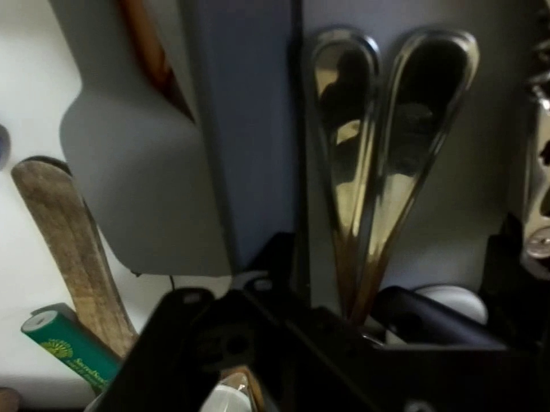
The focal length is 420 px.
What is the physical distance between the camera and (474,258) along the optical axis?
182mm

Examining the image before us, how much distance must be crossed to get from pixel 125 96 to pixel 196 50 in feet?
0.190

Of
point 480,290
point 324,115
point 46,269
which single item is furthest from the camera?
point 46,269

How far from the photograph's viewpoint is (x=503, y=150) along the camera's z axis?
5.80 inches

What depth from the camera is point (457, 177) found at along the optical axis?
15.6 cm

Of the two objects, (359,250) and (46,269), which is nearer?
(359,250)

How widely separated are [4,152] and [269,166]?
0.117m

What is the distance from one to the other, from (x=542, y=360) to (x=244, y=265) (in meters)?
0.087

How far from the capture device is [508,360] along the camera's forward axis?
8.8 cm

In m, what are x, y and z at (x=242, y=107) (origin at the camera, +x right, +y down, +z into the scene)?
(-0.008, -0.026, 0.112)

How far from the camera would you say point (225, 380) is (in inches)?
10.06

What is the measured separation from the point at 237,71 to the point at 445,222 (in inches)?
4.35

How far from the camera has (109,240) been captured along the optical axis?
0.184 metres

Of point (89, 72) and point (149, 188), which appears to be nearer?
point (89, 72)

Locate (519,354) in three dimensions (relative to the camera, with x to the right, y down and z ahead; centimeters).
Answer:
(5.5, 3.3, 9.0)

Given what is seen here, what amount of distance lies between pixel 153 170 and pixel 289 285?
0.228 feet

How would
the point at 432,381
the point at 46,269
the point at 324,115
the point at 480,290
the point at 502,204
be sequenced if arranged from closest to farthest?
the point at 432,381
the point at 324,115
the point at 502,204
the point at 480,290
the point at 46,269

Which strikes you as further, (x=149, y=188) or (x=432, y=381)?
(x=149, y=188)

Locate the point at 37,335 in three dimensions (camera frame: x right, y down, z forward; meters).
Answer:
(-0.123, 0.068, 0.232)

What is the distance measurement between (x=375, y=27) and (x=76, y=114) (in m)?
0.103

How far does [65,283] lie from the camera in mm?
231

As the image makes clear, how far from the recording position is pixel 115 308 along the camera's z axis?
23.4cm

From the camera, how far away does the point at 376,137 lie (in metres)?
0.138
